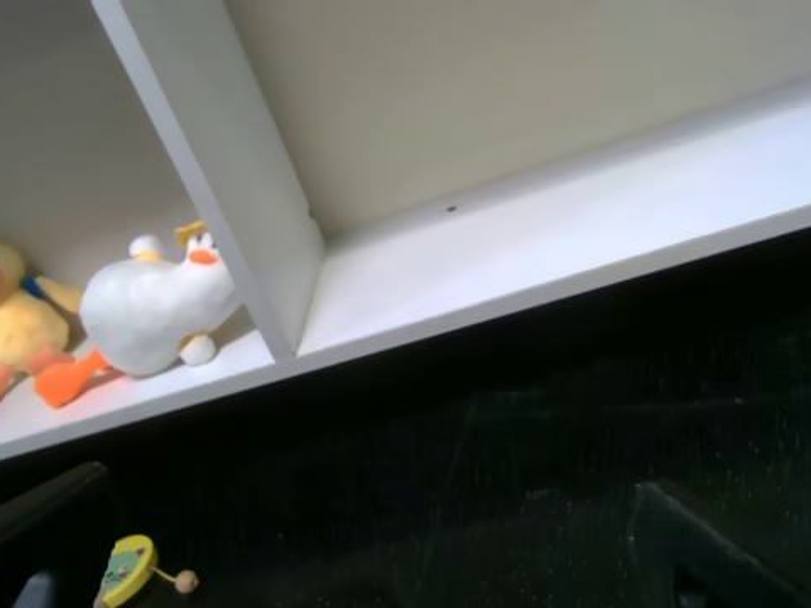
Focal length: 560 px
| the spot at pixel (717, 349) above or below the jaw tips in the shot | above |
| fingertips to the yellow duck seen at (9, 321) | 0.433 m |
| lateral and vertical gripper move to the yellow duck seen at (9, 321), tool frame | left 0.292 m, down 0.136 m |
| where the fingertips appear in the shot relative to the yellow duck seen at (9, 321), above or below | below |
